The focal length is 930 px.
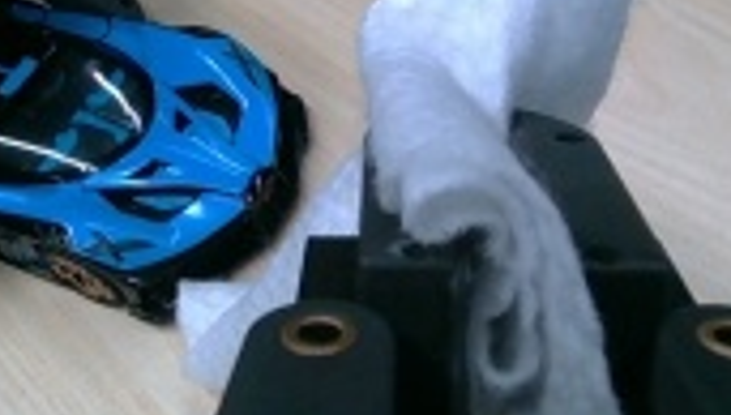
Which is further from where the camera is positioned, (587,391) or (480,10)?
(480,10)

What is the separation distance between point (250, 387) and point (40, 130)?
6.74 inches

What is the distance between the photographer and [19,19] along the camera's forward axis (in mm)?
240

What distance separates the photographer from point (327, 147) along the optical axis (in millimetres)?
231

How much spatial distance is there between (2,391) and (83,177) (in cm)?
5.0

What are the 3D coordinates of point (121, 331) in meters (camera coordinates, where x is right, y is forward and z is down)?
(-0.054, 0.213, 0.027)

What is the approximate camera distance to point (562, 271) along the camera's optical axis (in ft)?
0.251

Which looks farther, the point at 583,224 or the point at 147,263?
the point at 147,263

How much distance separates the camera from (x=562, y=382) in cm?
7.4

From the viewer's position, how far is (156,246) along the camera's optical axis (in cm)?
20.2

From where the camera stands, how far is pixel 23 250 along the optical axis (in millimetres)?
215

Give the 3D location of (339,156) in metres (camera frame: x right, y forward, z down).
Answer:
(-0.006, 0.228, -0.013)

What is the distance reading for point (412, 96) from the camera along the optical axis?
90mm

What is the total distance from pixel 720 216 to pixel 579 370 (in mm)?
135

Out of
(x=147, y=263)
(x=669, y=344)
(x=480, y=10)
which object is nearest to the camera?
(x=669, y=344)

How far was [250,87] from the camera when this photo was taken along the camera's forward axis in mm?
219

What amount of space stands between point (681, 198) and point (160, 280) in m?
0.113
